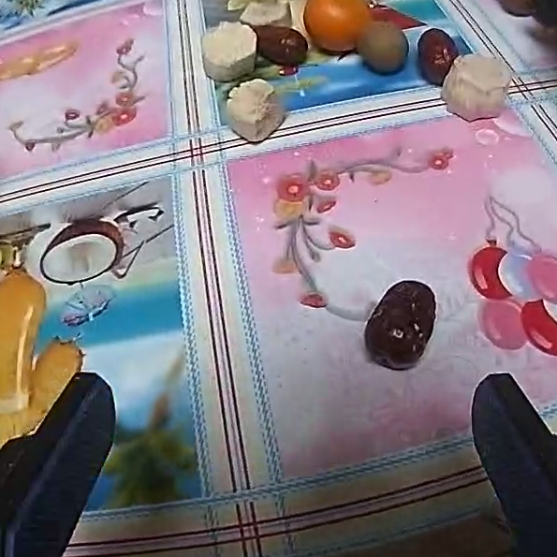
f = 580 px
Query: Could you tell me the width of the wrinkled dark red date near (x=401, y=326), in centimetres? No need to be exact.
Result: It's about 2 cm across.
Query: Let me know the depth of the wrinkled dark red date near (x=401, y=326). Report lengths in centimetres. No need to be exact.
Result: 16 cm, roughly.
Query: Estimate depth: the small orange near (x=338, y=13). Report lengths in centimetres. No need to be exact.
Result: Somewhere near 25 cm.
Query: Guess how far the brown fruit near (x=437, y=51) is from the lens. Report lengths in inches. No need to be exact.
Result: Depth: 9 in.
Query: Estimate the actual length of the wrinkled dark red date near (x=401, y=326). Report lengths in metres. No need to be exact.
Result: close to 0.03 m
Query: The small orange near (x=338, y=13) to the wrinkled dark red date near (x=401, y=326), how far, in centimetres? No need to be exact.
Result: Best guess: 15 cm.
